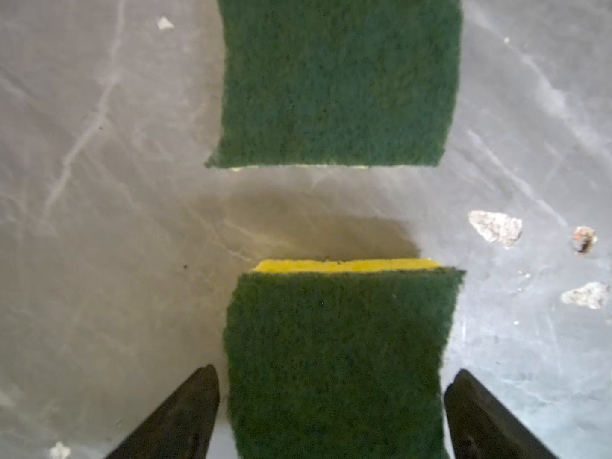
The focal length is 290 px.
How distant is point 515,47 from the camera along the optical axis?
0.095m

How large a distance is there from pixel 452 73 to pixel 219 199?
0.081 metres

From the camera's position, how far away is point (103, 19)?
93mm

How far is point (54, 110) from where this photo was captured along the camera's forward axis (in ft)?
0.315

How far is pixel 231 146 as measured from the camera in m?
0.079

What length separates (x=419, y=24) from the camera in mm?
78

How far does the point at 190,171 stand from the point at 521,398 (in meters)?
0.152

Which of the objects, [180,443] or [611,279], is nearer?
[180,443]

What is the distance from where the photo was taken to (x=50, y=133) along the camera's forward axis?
0.318 feet

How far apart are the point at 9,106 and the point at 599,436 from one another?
0.251m

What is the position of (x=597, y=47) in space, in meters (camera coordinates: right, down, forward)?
(0.107, -0.063, 0.095)

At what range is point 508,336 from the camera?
109 mm

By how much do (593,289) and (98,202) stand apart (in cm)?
18.7

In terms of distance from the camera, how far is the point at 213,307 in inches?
4.03

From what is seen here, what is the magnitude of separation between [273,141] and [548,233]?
4.28 inches

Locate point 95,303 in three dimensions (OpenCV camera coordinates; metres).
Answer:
(-0.071, 0.023, 0.103)

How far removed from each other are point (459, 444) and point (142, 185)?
0.125 metres

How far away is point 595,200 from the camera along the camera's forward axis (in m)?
0.103

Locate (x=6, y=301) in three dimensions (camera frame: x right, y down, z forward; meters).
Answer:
(-0.100, 0.022, 0.105)

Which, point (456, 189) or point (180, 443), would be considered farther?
point (456, 189)
